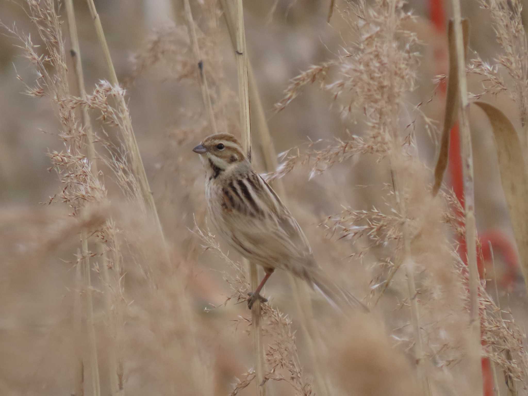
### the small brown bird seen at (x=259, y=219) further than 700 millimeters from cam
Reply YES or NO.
NO

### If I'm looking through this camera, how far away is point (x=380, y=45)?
I'd say 43.4 centimeters.

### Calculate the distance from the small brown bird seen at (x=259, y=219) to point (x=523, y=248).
Straight line: 19.0 centimeters.

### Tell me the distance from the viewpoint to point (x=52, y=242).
Maybe 37.4 centimeters.

